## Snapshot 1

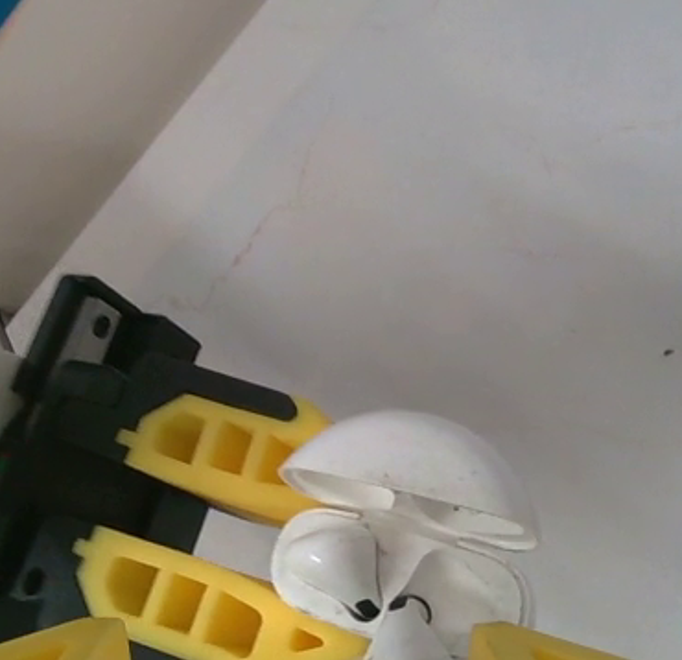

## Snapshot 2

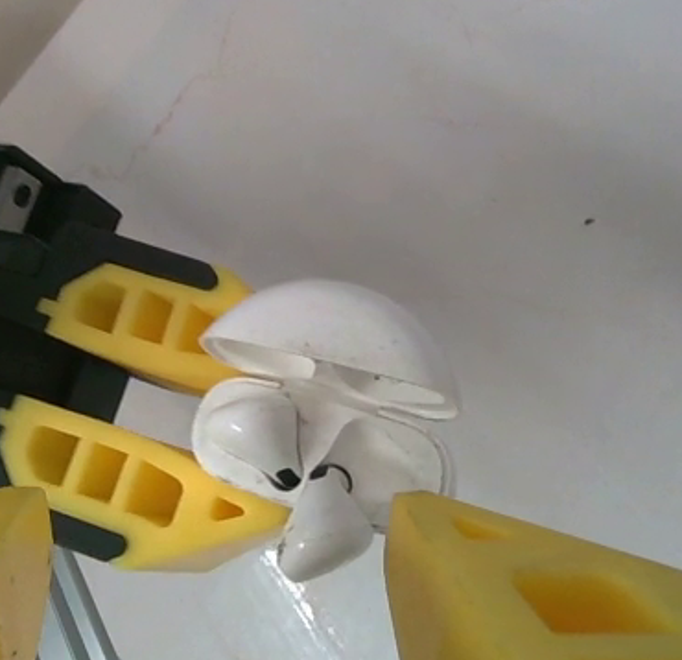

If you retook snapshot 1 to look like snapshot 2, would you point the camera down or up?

Down

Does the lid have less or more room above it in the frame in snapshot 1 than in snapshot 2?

More

